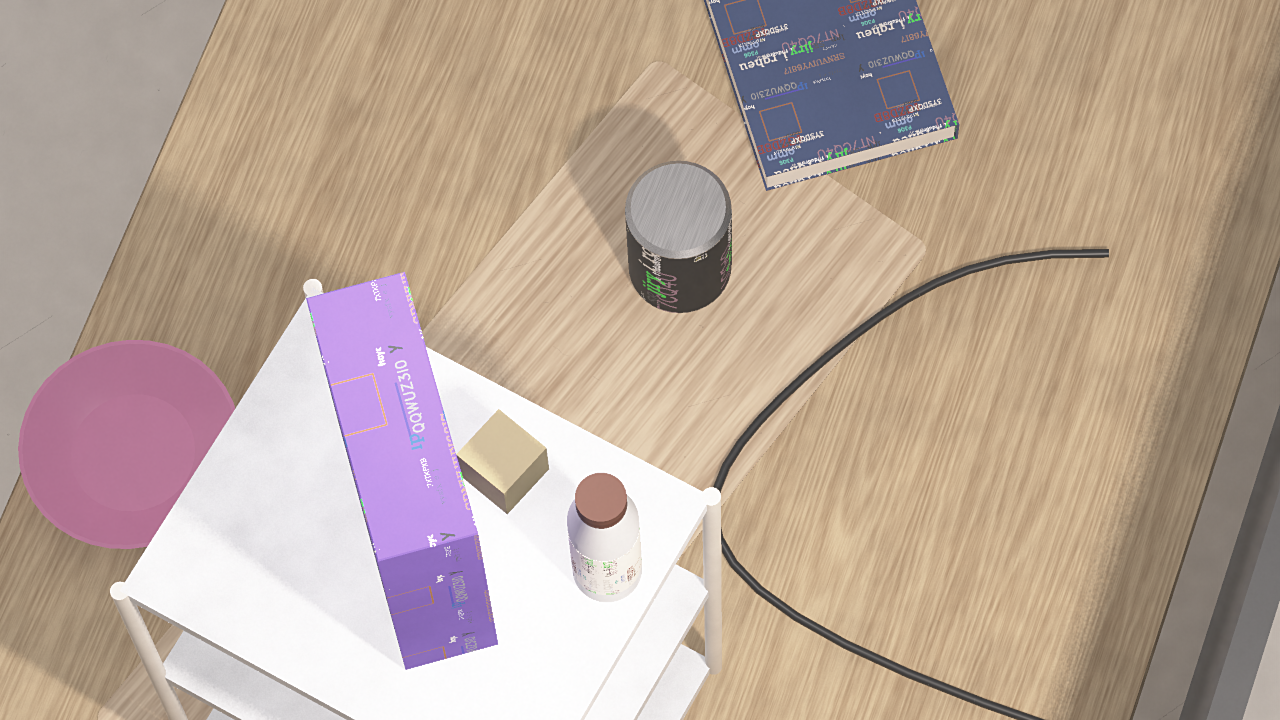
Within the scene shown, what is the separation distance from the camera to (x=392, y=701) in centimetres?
242.8

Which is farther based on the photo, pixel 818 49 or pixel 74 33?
pixel 74 33

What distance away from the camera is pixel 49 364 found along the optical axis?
12.318 feet

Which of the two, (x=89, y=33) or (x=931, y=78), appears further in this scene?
(x=89, y=33)

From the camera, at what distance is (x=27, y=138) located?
3838 millimetres

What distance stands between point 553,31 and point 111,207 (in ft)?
3.080

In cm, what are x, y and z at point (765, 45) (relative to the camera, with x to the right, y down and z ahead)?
(9.1, -22.9, 294.6)

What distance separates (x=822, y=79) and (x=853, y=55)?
3.0 centimetres

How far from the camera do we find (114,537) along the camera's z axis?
9.281 feet

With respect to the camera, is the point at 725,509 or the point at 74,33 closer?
the point at 725,509

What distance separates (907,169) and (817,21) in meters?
0.127

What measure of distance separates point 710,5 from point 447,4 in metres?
0.197

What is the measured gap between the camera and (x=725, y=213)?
280.8 centimetres

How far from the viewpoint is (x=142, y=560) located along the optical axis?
2.464 metres

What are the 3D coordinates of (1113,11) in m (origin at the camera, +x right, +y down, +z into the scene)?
(0.348, -0.256, 2.980)

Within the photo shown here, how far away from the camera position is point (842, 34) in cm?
294.8

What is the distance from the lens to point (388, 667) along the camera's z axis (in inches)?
95.91

